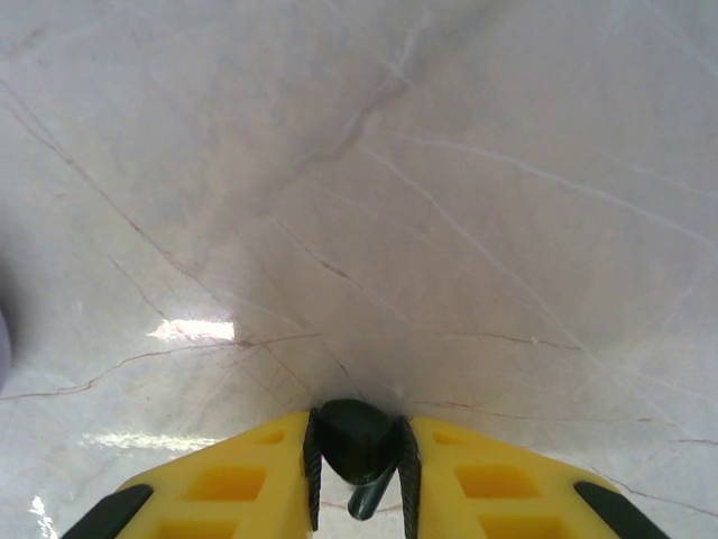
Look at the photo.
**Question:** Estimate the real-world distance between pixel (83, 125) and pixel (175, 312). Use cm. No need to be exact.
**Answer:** 3cm

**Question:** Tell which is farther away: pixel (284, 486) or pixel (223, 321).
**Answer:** pixel (223, 321)

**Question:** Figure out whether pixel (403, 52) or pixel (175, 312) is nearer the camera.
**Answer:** pixel (403, 52)

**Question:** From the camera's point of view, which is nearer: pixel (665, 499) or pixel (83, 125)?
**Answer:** pixel (83, 125)

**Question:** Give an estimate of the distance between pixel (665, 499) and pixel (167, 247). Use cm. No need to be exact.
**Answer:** 12cm

